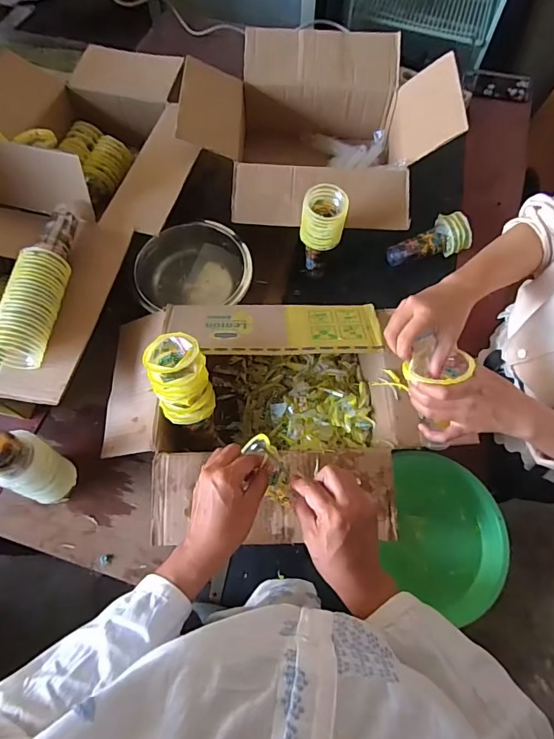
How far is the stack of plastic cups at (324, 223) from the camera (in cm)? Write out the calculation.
Edges: (327, 183), (314, 274)
Real span ≈ 16.9 cm
Span in pixels = √((327 − 314)² + (274 − 183)²) = 92 px
Focal length ≈ 430 px
Distance from the camera = focal length × real span ÷ span in pixels = 430 × 16.9 ÷ 92 = 79.0 cm
